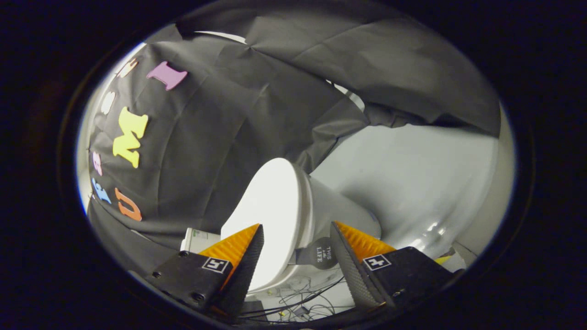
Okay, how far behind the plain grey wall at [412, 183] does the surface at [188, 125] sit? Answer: 26.4 cm
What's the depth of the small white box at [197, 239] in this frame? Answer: 42.1 cm
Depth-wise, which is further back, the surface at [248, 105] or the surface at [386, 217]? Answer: the surface at [248, 105]
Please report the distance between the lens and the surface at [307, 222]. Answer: 19.7 cm
